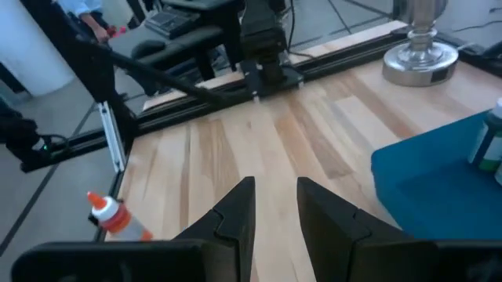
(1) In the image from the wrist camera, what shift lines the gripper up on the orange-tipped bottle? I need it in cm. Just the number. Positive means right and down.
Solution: (-18.3, +15.7)
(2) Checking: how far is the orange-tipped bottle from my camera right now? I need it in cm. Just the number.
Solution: 32.8
